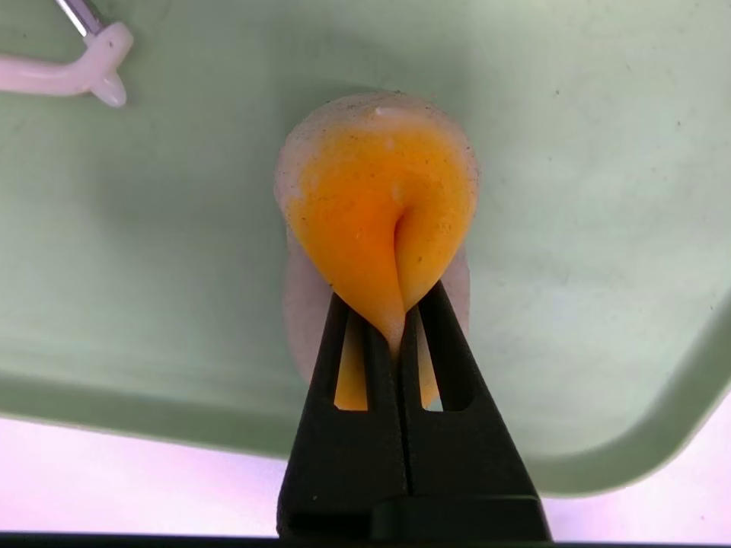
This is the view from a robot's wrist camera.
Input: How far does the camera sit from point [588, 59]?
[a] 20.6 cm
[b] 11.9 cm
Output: b
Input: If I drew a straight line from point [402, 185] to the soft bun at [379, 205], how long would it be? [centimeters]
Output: 0.6 cm
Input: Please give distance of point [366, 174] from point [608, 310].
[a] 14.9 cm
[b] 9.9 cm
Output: b
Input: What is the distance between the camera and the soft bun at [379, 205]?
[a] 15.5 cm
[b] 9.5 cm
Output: b
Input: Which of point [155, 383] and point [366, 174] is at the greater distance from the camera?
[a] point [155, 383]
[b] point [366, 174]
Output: a
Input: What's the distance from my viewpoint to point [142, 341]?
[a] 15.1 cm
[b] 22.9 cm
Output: a
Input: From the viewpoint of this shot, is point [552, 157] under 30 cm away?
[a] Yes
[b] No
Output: a
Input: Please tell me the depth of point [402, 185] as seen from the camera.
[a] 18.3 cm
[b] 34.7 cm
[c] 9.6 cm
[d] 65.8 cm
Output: c
